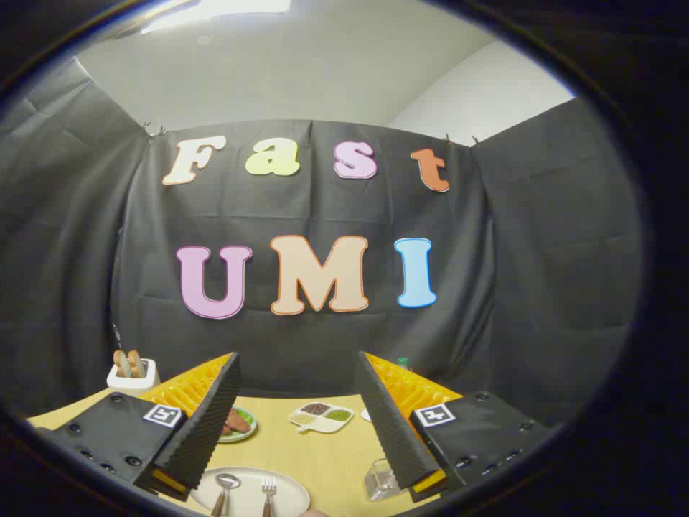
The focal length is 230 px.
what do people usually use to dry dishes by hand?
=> a dish towel
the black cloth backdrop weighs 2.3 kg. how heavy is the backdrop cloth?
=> 2.3 kg
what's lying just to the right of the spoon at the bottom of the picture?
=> a fork
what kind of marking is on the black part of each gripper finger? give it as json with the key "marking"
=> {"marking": "black and white square tag"}
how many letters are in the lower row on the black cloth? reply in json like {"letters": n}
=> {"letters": 3}
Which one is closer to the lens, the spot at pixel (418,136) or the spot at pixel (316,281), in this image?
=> the spot at pixel (316,281)
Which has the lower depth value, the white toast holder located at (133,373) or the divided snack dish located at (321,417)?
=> the white toast holder
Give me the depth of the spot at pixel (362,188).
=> 36.1 inches
